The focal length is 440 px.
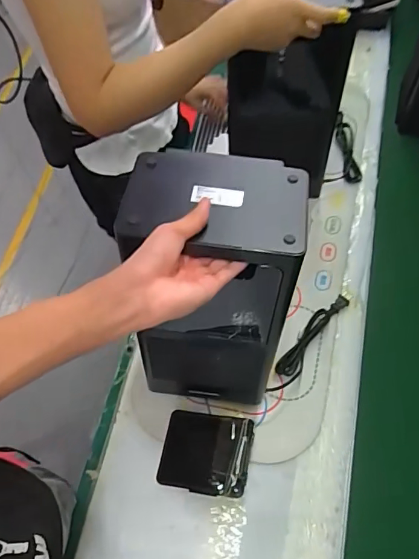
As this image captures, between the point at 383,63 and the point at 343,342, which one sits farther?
the point at 383,63

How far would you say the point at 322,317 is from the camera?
0.795m

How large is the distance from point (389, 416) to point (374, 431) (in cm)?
6.1

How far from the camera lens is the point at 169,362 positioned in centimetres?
64.5

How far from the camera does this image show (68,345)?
372 millimetres

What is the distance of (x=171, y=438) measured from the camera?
0.664 metres

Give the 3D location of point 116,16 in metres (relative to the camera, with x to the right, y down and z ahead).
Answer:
(-0.140, -0.388, 0.777)

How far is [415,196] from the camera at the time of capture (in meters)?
1.135

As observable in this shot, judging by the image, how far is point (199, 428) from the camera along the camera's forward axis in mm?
667

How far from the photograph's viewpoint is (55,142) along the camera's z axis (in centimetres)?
92.7

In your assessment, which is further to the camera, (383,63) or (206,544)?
(383,63)

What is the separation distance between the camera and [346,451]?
0.671m

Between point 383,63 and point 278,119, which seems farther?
point 383,63

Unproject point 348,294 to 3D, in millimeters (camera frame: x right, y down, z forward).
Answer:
(261, 34, 827)

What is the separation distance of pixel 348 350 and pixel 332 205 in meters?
0.329

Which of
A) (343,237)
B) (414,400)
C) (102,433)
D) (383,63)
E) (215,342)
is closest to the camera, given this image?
(215,342)

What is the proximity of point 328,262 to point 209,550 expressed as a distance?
1.876 feet

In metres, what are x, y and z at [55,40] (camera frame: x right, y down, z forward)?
(-0.223, -0.336, 0.739)

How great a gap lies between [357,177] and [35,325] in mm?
799

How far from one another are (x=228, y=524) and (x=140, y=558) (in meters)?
0.143

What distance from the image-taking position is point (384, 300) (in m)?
1.221

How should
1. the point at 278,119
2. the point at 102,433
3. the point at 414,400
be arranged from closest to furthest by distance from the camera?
the point at 102,433 → the point at 278,119 → the point at 414,400

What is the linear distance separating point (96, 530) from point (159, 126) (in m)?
0.708
